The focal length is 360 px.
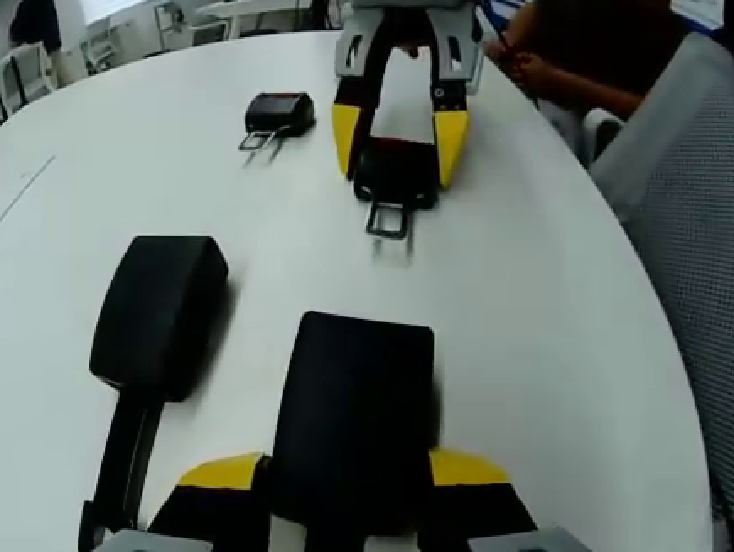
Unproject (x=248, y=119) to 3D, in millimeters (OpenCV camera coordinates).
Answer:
(-93, -127, 257)

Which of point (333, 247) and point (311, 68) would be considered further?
point (311, 68)

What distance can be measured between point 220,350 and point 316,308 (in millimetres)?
48

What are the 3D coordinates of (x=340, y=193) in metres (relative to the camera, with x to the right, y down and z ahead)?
(-0.016, -0.052, 0.218)

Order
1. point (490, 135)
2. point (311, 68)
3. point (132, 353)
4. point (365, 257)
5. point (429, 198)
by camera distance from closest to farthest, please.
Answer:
point (132, 353) → point (365, 257) → point (429, 198) → point (490, 135) → point (311, 68)

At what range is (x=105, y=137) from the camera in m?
0.300

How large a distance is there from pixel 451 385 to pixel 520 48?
0.933 metres

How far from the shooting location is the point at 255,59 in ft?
1.442

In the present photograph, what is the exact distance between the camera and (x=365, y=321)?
11.7cm

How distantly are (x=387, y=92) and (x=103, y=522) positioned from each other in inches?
15.75

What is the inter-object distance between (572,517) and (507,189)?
200mm

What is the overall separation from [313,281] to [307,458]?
0.096 m

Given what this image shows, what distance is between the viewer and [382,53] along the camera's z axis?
217mm

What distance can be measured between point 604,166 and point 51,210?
1.605ft

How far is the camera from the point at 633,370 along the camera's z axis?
141 mm

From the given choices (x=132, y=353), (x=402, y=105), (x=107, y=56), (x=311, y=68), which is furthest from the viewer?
(x=107, y=56)

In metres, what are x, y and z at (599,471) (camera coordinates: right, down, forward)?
(0.101, 0.081, 0.111)

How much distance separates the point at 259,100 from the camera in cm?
26.1

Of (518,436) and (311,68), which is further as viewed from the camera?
(311,68)

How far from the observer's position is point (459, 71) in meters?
0.195

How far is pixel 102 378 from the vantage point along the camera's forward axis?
11.6cm

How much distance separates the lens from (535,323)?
0.159 meters
